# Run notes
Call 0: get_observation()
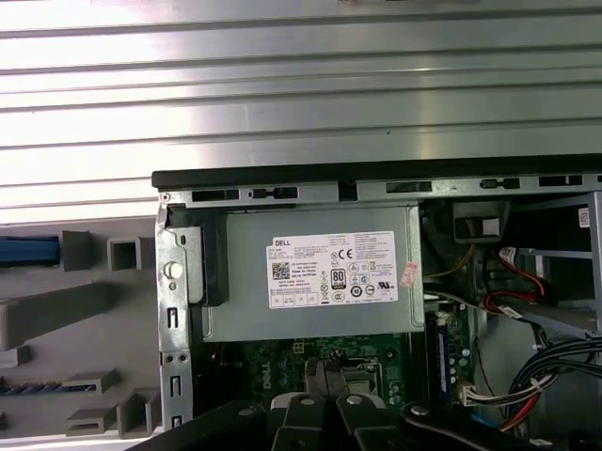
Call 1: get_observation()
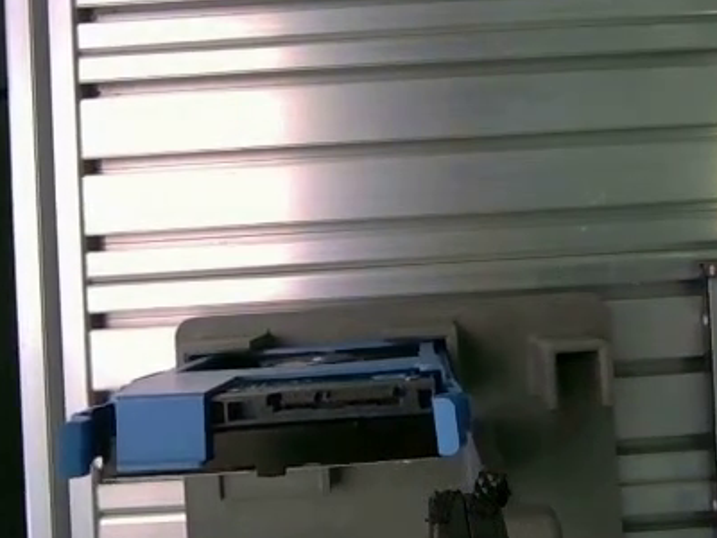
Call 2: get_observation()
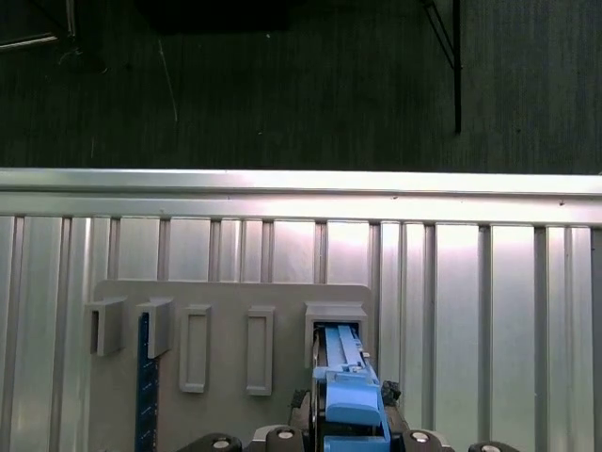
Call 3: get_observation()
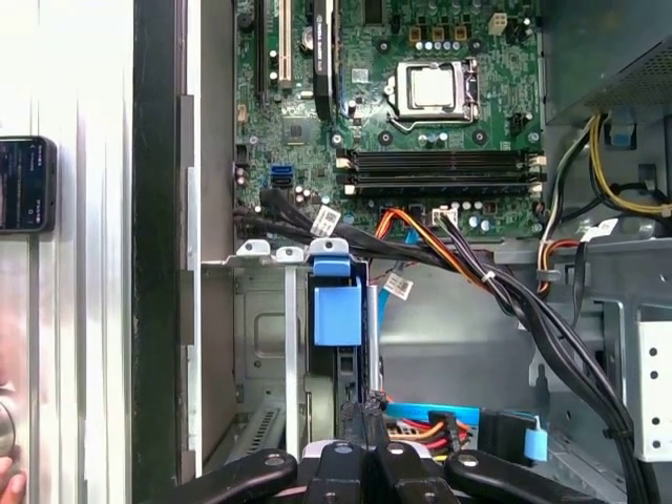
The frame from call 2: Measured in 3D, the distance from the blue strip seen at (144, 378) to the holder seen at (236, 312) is 7.3 centimeters.
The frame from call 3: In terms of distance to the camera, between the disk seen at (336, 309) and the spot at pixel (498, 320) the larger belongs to the spot at pixel (498, 320).
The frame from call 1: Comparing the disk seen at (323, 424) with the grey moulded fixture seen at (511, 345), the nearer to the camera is the disk.
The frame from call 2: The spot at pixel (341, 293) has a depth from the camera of 26.4 centimeters.
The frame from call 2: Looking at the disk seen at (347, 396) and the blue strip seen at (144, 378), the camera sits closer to the disk.
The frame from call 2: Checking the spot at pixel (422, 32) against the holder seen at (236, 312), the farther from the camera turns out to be the spot at pixel (422, 32).
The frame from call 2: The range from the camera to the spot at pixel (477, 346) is 26.4 centimeters.
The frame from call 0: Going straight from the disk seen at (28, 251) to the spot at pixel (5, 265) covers 2.3 centimeters.
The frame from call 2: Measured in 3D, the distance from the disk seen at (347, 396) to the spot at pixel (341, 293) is 16.5 centimeters.
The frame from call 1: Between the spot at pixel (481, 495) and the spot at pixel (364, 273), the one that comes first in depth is the spot at pixel (481, 495).
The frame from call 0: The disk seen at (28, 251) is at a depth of 29.5 centimeters.
